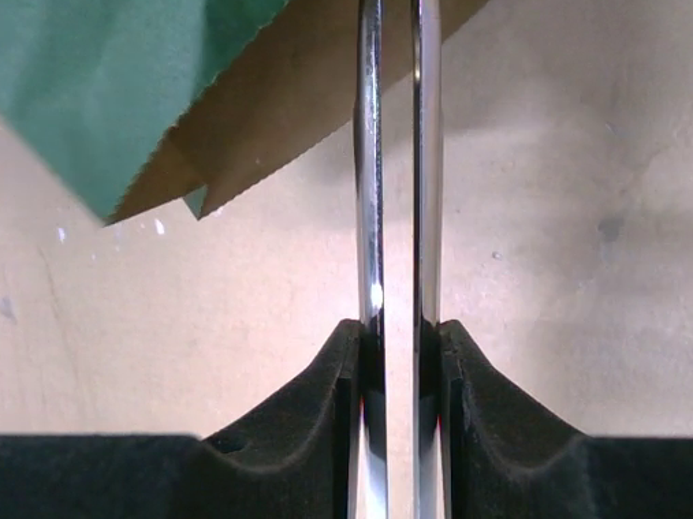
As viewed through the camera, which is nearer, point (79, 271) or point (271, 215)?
point (271, 215)

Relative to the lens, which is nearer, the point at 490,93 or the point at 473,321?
the point at 490,93

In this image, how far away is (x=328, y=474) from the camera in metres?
0.076

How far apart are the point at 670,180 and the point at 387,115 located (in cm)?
8.8

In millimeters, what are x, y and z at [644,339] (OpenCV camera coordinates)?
(91, 24, 170)

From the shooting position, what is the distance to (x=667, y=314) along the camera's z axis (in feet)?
0.539

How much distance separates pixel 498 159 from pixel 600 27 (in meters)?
0.046

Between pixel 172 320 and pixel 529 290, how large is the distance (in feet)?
0.562

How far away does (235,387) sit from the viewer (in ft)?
0.905

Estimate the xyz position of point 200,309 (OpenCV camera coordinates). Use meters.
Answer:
(-0.064, 0.022, 0.271)

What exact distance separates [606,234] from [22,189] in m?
0.280

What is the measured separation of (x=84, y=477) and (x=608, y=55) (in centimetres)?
16.1

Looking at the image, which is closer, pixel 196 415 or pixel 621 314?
pixel 621 314

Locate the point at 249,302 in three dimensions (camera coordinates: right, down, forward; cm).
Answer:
(-4.0, 1.8, 25.4)

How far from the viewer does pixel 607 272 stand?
0.170m

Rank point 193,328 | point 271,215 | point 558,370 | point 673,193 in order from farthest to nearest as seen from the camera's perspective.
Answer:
point 193,328 → point 271,215 → point 558,370 → point 673,193

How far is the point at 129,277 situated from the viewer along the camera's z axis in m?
0.291

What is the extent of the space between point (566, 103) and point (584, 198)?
1.10 inches

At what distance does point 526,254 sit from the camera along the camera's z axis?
0.182 meters

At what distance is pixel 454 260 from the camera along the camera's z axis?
0.196 metres

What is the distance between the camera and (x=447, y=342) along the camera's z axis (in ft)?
0.402

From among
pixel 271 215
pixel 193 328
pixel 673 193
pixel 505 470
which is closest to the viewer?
pixel 505 470

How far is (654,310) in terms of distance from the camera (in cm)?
16.6
